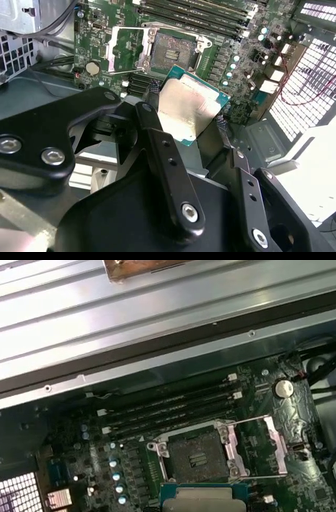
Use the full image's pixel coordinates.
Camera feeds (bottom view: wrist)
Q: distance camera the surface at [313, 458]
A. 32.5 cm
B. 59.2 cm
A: A
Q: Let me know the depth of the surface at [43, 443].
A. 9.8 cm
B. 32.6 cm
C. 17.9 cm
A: B
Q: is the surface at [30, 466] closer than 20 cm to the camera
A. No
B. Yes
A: A
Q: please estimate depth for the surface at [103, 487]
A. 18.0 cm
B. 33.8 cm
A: B
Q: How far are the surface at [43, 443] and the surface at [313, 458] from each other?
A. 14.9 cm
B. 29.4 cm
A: B
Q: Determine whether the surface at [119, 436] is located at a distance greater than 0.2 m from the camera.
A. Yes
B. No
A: A
